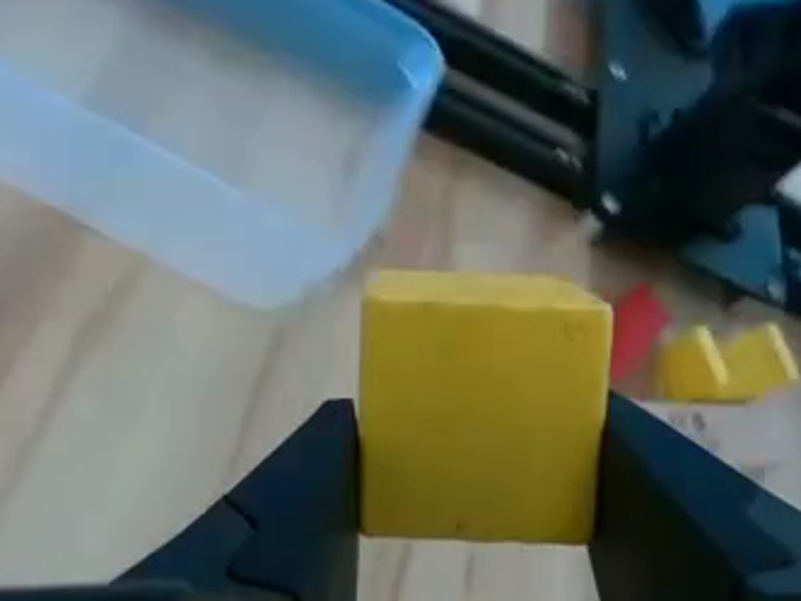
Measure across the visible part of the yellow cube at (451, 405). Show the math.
Actual size: about 2.9 cm
Endpoints: (361, 402), (605, 411)
Apparent size = sqrt((605 - 361)^2 + (411 - 402)^2) = 244 px
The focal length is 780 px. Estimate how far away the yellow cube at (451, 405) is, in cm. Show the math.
Distance from the camera = focal length * actual size / apparent size = 780 * 2.9 / 244 = 9.3 cm
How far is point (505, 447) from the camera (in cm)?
9.2
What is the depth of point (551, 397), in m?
0.092
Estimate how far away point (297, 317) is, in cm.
30.5
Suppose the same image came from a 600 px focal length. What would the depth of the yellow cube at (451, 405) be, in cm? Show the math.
Distance from the camera = focal length * actual size / apparent size = 600 * 2.9 / 244 = 7.1 cm
